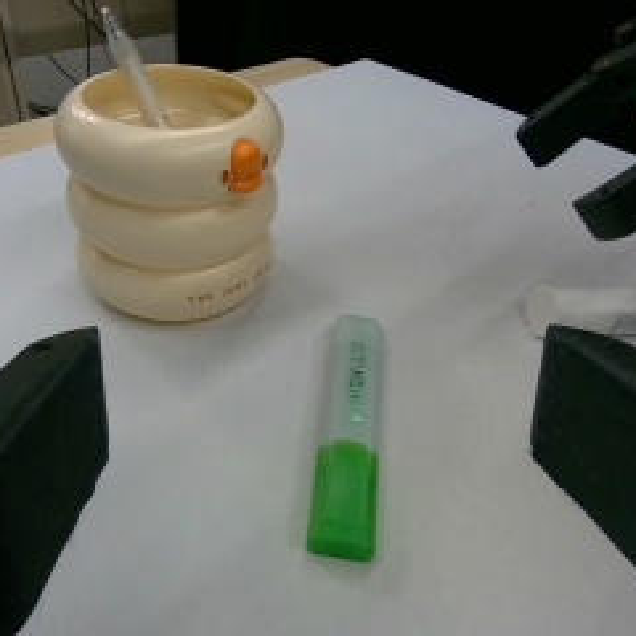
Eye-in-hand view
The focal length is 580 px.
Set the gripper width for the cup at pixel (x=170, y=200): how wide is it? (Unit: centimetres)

Looks like 9.7 centimetres.

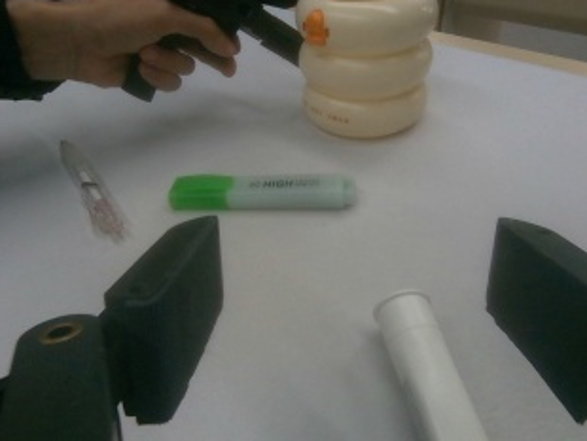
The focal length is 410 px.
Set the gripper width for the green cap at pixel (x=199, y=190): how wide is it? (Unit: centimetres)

Looks like 2.3 centimetres.

